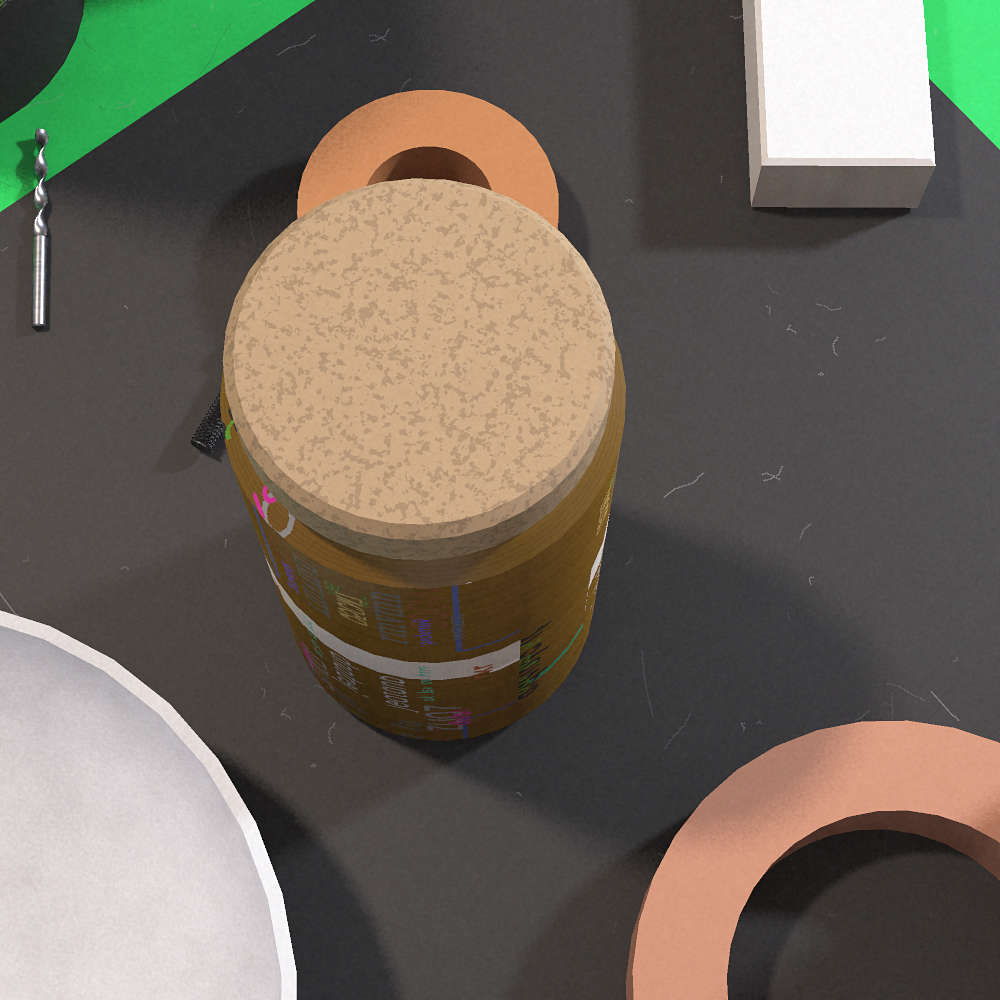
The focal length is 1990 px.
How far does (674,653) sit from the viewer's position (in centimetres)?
46.8

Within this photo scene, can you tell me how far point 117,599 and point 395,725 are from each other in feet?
0.25

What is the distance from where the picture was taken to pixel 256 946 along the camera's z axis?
1.355 ft

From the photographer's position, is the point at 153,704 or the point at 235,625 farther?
the point at 235,625

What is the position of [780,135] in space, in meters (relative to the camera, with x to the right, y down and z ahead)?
(0.068, -0.089, 0.485)

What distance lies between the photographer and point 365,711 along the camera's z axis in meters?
0.44

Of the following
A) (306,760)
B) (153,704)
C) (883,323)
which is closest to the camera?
(153,704)

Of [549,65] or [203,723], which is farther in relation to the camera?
[549,65]

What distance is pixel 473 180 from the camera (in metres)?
0.50

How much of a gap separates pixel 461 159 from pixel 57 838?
0.19m

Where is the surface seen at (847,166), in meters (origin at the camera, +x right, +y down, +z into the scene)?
(0.085, -0.081, 0.484)

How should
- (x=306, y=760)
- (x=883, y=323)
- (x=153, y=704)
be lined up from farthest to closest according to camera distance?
(x=883, y=323), (x=306, y=760), (x=153, y=704)

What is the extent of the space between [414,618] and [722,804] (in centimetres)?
10.7

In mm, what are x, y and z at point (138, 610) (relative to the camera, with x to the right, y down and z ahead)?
(-86, 26, 471)

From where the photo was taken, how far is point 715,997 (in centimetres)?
41.9

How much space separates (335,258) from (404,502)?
46mm

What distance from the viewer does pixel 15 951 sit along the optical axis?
0.44 m

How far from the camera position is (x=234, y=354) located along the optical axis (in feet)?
1.09

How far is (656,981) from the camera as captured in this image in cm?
42.0

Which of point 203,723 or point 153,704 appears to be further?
point 203,723

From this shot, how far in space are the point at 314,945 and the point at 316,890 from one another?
0.040 ft

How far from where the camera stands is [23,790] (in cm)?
44.6

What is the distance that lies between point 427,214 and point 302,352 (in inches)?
1.29
